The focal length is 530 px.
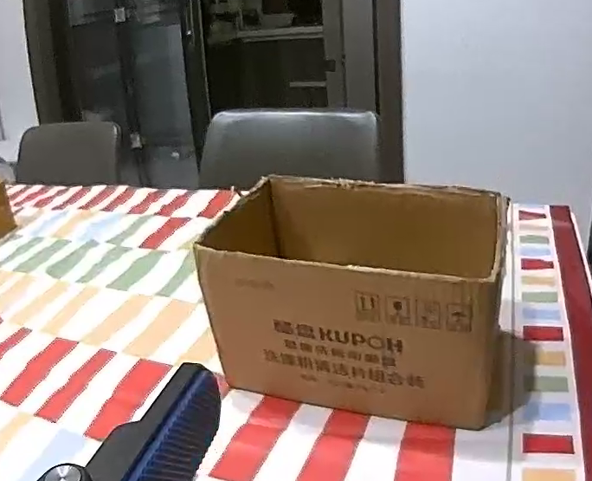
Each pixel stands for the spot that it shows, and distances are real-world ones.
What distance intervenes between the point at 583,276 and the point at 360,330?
1.125ft

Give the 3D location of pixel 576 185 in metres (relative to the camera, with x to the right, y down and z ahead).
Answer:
(0.834, -0.161, 1.433)

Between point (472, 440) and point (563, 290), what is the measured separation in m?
0.252

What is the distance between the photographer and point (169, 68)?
6.242 ft

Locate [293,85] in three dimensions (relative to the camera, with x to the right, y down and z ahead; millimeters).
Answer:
(-37, -1085, 3669)

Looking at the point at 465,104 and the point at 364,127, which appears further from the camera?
the point at 465,104

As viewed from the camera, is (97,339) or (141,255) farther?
(141,255)

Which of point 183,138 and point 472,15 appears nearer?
point 472,15

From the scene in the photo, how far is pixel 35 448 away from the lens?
428 mm

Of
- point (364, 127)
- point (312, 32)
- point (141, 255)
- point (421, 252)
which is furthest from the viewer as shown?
point (312, 32)

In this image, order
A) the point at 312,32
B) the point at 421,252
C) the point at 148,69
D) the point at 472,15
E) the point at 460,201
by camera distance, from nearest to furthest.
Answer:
the point at 460,201, the point at 421,252, the point at 472,15, the point at 148,69, the point at 312,32

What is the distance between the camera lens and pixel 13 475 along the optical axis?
0.397 metres

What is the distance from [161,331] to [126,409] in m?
0.123

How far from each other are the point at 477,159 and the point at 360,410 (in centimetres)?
124.9

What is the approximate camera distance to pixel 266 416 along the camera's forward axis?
447mm

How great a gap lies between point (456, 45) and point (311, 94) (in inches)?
91.90

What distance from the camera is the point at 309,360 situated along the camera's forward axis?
1.382 feet

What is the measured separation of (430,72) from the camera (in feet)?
4.749

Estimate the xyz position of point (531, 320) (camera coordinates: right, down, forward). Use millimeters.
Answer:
(241, 85, 511)

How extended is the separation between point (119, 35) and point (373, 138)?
142.6 centimetres

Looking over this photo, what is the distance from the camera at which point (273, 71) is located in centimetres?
368.1

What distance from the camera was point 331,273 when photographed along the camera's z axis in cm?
36.8

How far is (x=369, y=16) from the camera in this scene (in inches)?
61.76
